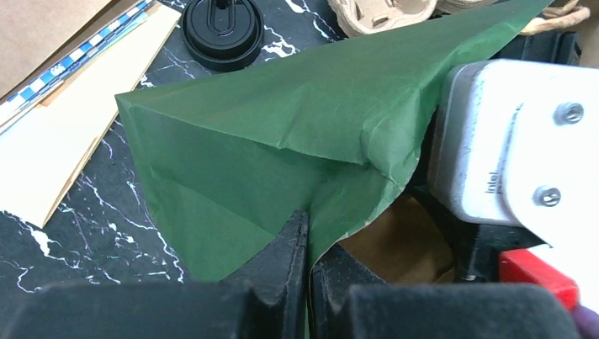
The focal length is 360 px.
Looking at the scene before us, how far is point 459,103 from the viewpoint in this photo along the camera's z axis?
93mm

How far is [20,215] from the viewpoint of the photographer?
0.369 metres

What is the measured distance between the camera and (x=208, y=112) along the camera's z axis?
0.173m

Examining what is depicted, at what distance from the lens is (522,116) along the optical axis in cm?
8.2

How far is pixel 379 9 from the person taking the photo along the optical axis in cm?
41.4

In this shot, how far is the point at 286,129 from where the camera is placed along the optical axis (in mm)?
130

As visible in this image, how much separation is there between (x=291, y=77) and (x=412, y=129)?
6.9 cm

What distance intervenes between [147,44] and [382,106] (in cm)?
37.2

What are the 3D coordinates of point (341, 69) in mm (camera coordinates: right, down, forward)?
(15, -37, 134)

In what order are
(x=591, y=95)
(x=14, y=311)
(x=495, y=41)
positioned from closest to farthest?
(x=591, y=95), (x=495, y=41), (x=14, y=311)

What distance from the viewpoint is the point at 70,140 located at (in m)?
0.379

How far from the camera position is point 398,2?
41.2 cm

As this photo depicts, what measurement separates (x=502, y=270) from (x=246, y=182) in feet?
0.345

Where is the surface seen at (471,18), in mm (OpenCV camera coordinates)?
(59, -52, 123)

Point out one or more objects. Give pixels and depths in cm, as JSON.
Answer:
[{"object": "spare lid", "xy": [222, 29], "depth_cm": 38.8}, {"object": "green paper bag", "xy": [283, 131], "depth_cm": 13.0}]

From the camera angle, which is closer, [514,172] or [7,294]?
[514,172]

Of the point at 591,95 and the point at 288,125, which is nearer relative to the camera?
the point at 591,95
